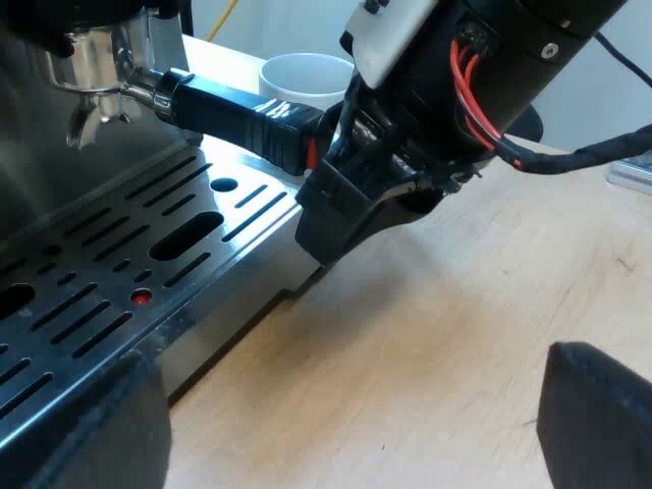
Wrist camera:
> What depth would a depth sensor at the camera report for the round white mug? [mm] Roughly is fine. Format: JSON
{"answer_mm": 513}
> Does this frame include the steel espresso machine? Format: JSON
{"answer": true}
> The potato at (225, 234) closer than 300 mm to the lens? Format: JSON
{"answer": null}
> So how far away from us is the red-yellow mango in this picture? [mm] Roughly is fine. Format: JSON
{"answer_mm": null}
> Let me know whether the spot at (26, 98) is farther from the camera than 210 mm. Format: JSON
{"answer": true}
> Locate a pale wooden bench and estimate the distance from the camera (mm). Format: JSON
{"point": [457, 306], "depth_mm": 423}
